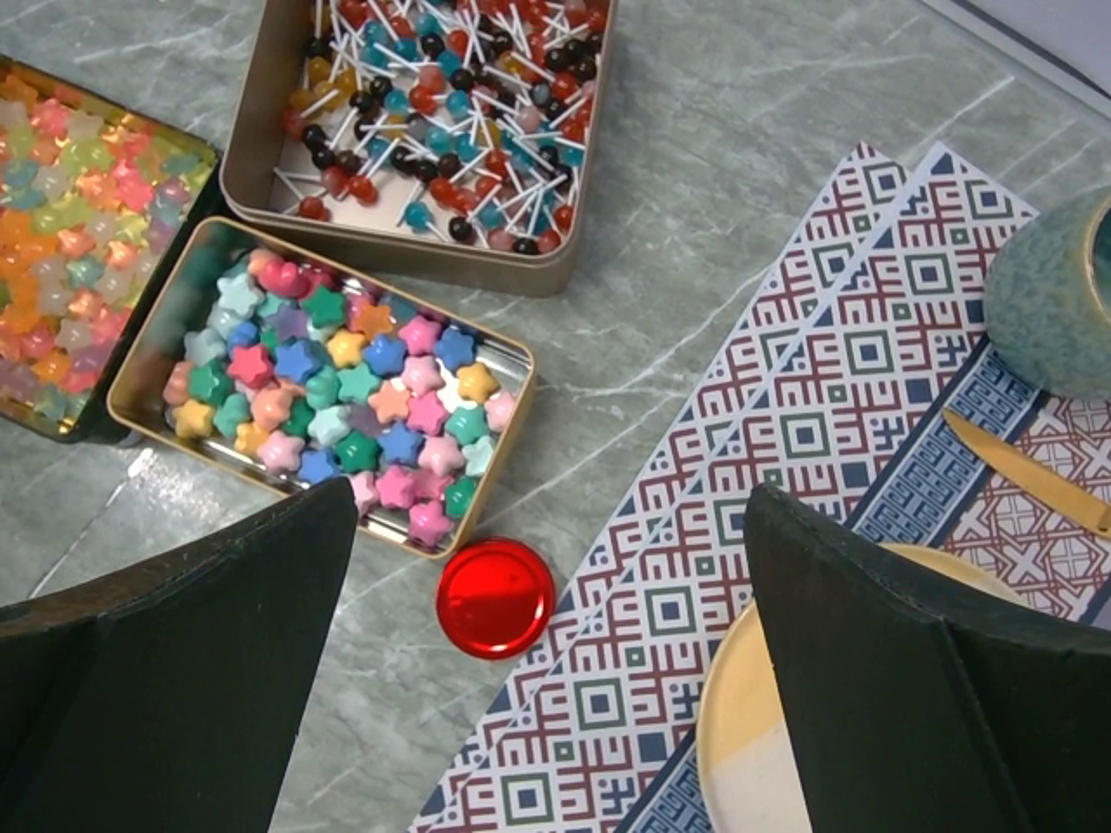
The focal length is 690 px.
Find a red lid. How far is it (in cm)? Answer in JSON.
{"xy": [495, 597], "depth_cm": 36.2}
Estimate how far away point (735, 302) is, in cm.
39.6
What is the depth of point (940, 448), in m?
0.386
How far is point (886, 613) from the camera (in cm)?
8.1
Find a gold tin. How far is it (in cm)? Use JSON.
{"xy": [217, 242], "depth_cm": 36.4}
